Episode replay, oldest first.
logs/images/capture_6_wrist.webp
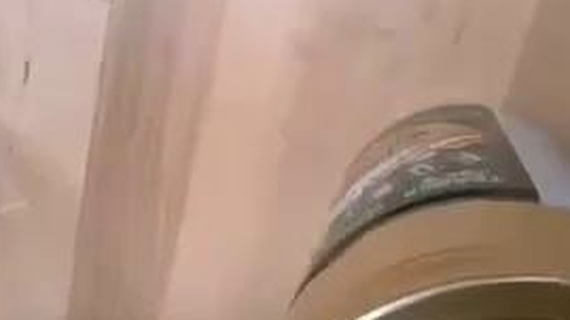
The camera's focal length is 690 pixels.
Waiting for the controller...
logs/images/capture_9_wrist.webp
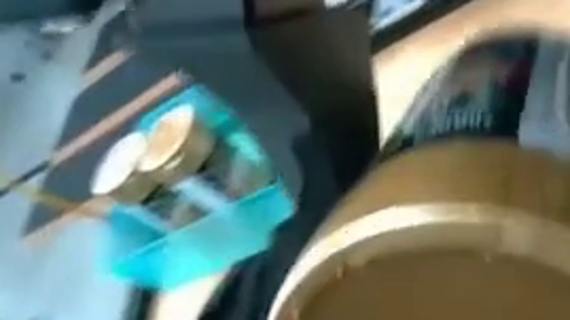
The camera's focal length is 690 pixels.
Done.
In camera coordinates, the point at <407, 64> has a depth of 589 mm.
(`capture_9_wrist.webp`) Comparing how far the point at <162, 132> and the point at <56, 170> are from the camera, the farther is the point at <56, 170>.
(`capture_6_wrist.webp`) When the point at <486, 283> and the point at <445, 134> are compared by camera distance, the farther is the point at <445, 134>.
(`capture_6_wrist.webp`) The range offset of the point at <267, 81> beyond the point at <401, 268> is 97 mm.
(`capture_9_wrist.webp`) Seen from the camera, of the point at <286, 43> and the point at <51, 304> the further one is the point at <51, 304>.
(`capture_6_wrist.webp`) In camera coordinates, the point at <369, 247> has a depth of 79 mm.
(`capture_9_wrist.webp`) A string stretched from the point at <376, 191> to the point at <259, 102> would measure 48 mm.
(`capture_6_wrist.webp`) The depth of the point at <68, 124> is 176 mm.
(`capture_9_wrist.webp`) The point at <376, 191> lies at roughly 87 mm from the camera.
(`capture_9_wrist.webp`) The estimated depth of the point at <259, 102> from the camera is 130 mm.
